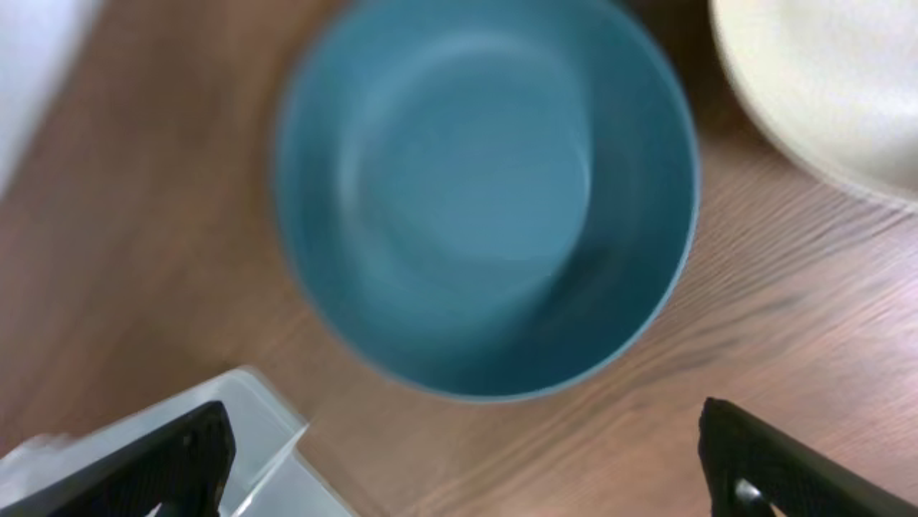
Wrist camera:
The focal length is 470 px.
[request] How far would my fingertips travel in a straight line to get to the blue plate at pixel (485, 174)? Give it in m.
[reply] 0.184 metres
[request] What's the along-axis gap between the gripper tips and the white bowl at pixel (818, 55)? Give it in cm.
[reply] 15.7 centimetres
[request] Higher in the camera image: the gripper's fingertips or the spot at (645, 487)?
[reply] the gripper's fingertips
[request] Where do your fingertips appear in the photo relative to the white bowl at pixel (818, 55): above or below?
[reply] below
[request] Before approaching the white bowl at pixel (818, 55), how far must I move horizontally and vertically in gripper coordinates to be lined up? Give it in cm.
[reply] 16.3 centimetres right, 6.7 centimetres up
